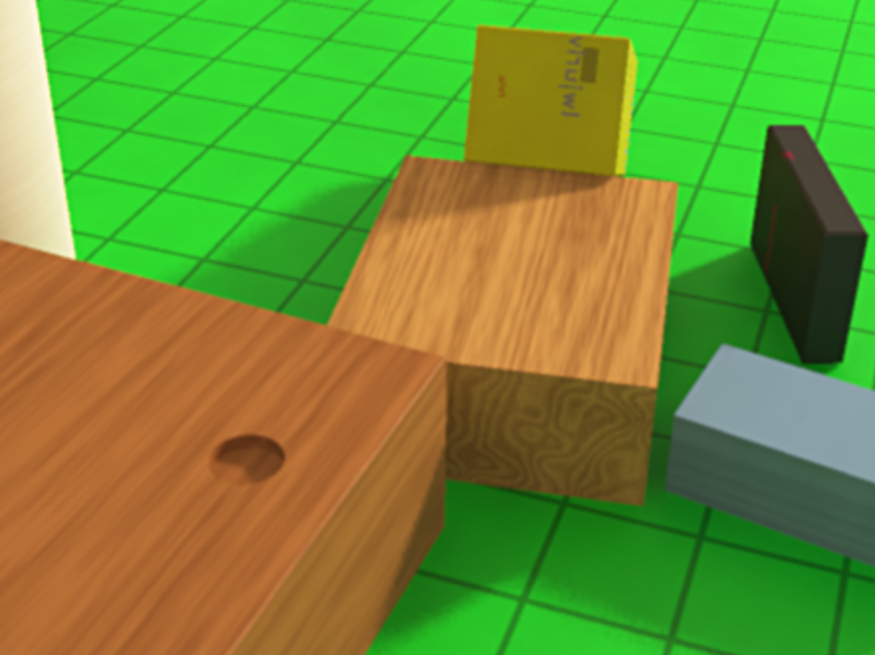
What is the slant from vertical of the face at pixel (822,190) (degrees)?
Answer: 90
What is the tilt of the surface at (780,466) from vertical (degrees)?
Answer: 0
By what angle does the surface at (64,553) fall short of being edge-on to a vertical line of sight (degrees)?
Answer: 90
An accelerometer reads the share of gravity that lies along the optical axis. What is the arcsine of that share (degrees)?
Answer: 35
